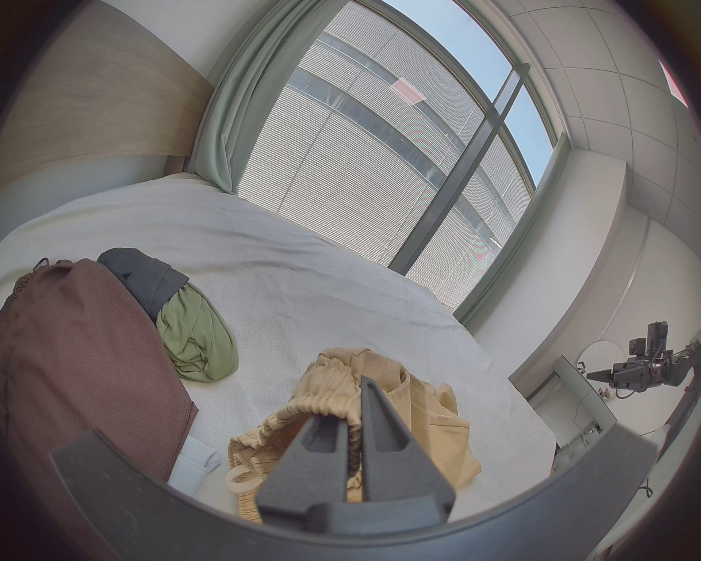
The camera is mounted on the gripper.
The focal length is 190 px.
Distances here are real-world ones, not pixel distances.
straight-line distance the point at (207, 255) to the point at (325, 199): 92.8 cm
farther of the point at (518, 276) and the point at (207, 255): the point at (518, 276)
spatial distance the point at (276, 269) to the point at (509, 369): 210.8 cm
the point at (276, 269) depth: 49.6 cm
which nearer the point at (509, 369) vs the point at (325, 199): the point at (325, 199)
